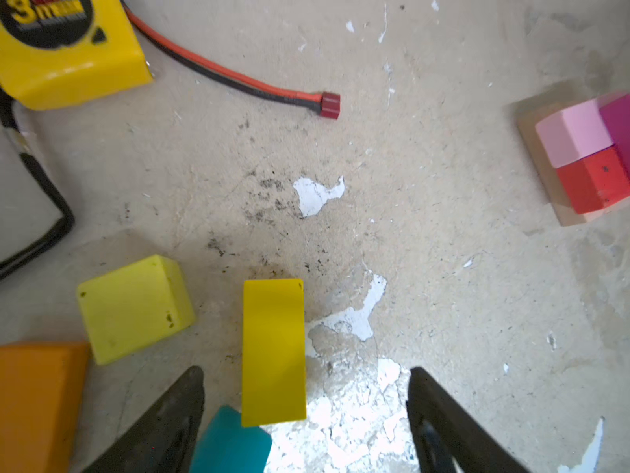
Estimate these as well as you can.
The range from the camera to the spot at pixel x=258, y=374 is 11 centimetres.
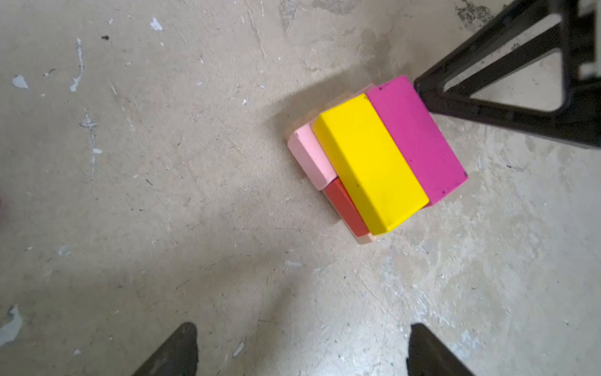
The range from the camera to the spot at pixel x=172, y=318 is 13 centimetres.
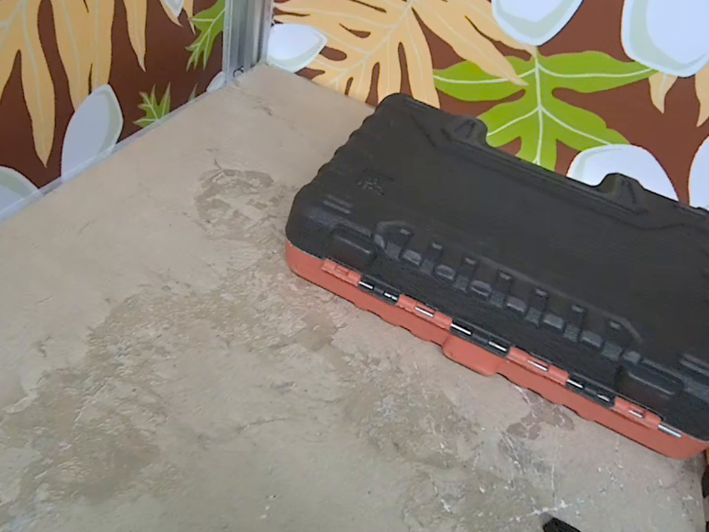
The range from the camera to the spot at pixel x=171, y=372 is 31 centimetres.
